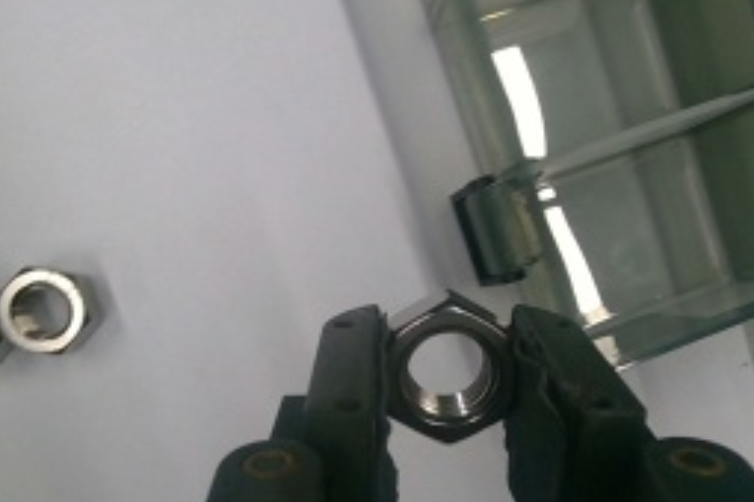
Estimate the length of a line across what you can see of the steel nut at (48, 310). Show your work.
Real size ≈ 2.1 cm
Endpoints: (48, 270), (48, 352)
Size in pixels = 352 − 270 = 82 px
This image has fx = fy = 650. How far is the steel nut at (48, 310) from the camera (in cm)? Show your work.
Depth = focal length × real size ÷ size in pixels = 650 × 2.1 ÷ 82 = 16.6 cm
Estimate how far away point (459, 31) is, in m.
0.177
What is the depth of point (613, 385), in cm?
8.0
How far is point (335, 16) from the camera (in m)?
0.174
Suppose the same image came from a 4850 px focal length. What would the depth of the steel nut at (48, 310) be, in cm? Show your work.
Depth = focal length × real size ÷ size in pixels = 4850 × 2.1 ÷ 82 = 124.2 cm
